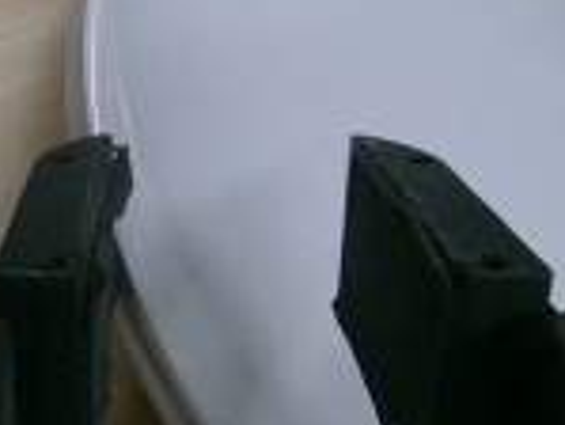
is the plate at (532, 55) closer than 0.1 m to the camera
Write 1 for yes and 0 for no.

0

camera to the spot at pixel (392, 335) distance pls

0.089 m

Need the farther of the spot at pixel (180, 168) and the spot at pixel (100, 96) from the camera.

the spot at pixel (180, 168)

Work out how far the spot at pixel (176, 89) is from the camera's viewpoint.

0.144 m

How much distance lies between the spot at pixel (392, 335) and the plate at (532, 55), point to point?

0.134 m

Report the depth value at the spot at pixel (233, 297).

0.126 m

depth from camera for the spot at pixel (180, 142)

0.139 m

